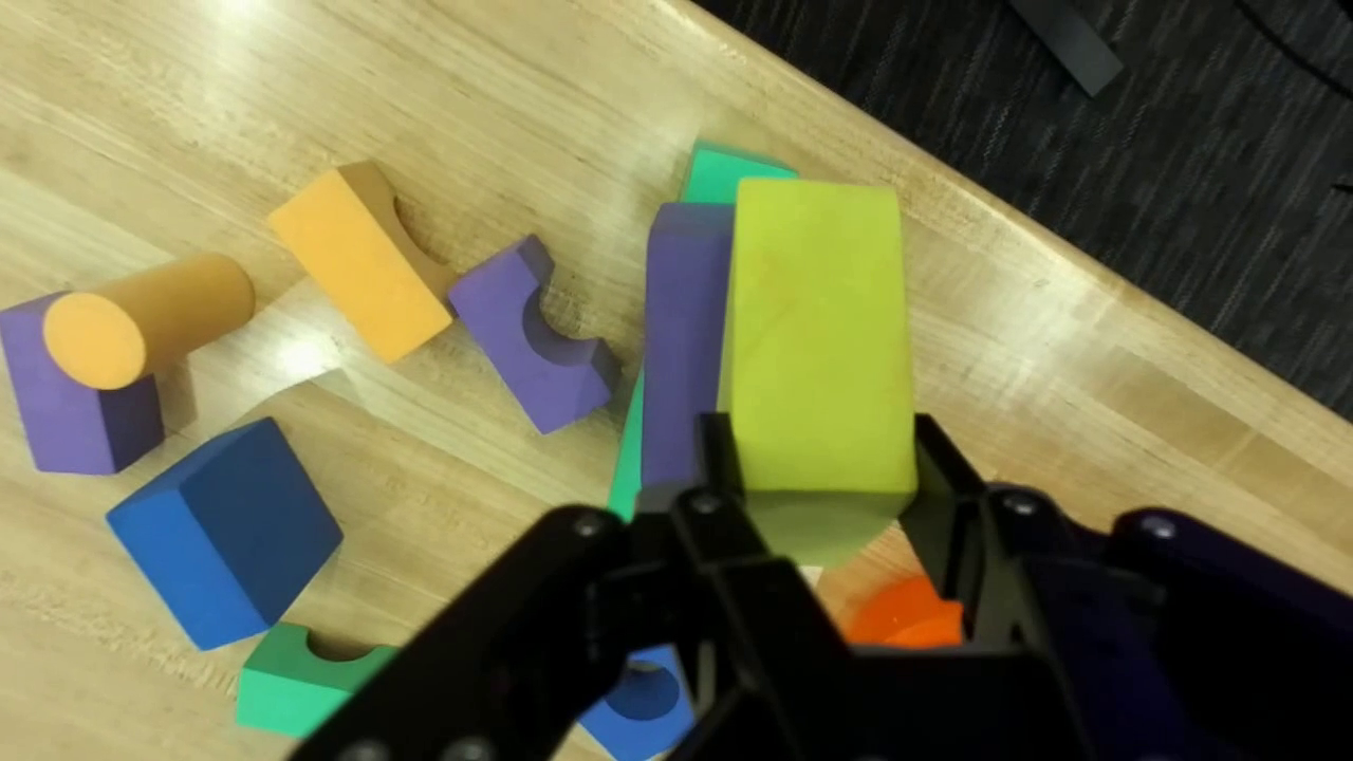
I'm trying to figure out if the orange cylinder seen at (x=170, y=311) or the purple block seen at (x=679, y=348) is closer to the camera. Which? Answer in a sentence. Comparing the orange cylinder seen at (x=170, y=311) with the purple block seen at (x=679, y=348), the nearer to the camera is the purple block.
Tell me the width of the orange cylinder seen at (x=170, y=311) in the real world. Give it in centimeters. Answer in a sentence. From the image, the width of the orange cylinder seen at (x=170, y=311) is estimated at 3.9cm.
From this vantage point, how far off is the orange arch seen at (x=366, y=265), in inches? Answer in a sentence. In camera coordinates, the orange arch seen at (x=366, y=265) has a depth of 12.5in.
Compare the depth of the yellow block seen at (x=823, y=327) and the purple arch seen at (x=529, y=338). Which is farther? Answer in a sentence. Out of the yellow block seen at (x=823, y=327) and the purple arch seen at (x=529, y=338), the one further from the camera is the purple arch.
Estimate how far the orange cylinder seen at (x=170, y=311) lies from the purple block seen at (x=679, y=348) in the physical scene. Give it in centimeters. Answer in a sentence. Measured in 3D, the distance from the purple block seen at (x=679, y=348) to the orange cylinder seen at (x=170, y=311) is 22.9cm.
